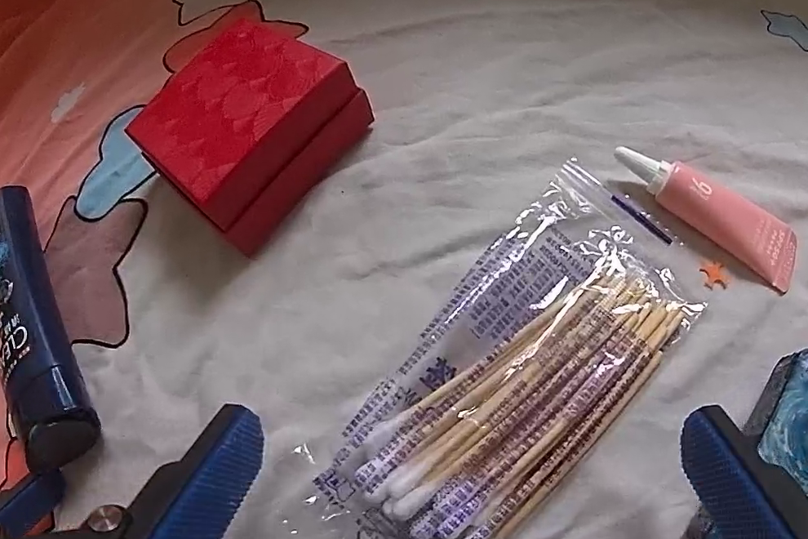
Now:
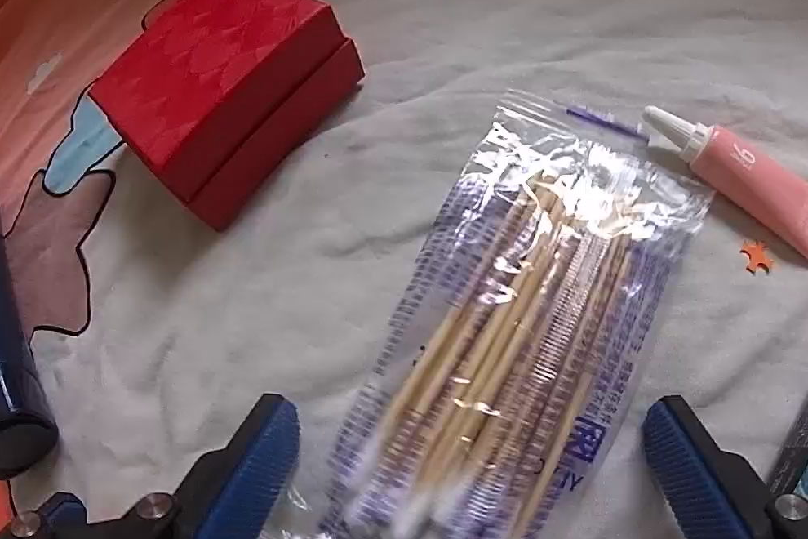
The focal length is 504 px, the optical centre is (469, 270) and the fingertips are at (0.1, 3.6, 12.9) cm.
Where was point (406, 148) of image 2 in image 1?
[412, 186]
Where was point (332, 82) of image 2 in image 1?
[347, 127]
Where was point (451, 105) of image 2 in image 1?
[450, 148]
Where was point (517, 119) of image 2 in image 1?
[505, 162]
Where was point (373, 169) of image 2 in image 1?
[384, 204]
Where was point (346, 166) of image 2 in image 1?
[361, 201]
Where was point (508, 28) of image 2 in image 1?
[500, 76]
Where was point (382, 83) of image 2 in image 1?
[389, 127]
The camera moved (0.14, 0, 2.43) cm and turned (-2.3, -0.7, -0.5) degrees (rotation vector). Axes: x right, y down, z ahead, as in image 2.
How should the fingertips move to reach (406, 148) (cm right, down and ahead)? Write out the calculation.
Match in image 1: (412, 186)
Lens distortion: too large to triangulate
Depth by eye ≈ 13.7 cm
Right of the camera = (x - centre x) × depth / focal length = (406 - 469) × 13.7 / 504 = -1.7 cm
Down from the camera = (y - centre y) × depth / focal length = (148 - 270) × 13.7 / 504 = -3.3 cm
Offset = (right, down, depth) - fingertips = (-1.7, -3.3, 13.7) - (0.1, 3.6, 12.9) = (-1.8, -6.9, 0.8) cm
If I closed now, would that point be between the fingertips? no
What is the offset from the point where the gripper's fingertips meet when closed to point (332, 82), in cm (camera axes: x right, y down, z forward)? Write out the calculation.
Match in image 1: (347, 127)
Lens distortion: too large to triangulate
Depth by eye ≈ 13.6 cm
Right of the camera ≈ -4.0 cm
Down from the camera ≈ -5.5 cm
Offset = (right, down, depth) - fingertips = (-4.0, -5.5, 13.6) - (0.1, 3.6, 12.9) = (-4.1, -9.1, 0.7) cm
If I closed now, would that point be between the fingertips? no
